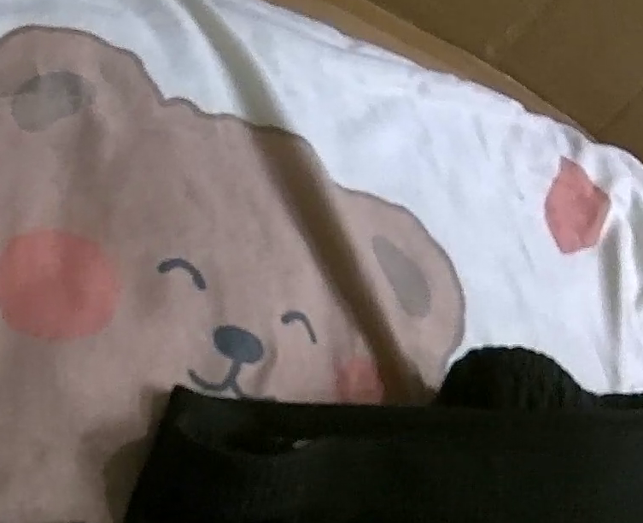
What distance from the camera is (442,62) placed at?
0.412 meters

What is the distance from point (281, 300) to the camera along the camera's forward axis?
20.7 cm

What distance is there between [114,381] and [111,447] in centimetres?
1.9

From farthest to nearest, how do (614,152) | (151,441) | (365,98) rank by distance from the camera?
(614,152) → (365,98) → (151,441)

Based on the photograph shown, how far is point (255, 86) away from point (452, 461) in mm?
165

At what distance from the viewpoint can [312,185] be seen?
238 mm

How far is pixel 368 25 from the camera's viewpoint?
392 mm

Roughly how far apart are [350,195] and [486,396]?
0.345 ft

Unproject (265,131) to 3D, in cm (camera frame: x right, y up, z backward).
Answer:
(-2.0, 5.1, -24.4)

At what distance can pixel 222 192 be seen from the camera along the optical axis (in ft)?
0.714

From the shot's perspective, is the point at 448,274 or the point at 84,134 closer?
the point at 84,134

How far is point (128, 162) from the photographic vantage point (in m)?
0.204

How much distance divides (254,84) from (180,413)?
5.83 inches

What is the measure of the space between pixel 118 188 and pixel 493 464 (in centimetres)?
14.2

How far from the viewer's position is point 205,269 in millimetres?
198

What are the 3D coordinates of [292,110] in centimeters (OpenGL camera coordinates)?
(-1.0, 6.3, -26.1)

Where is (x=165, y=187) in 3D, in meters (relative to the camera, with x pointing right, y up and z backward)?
(-0.051, 0.025, -0.207)

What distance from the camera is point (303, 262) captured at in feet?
0.721

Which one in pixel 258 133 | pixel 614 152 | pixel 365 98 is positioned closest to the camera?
pixel 258 133

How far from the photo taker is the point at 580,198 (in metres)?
0.366

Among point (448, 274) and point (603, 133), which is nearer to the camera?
point (448, 274)

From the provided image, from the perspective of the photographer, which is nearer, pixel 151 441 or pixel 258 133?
pixel 151 441

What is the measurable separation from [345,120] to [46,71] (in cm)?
12.9
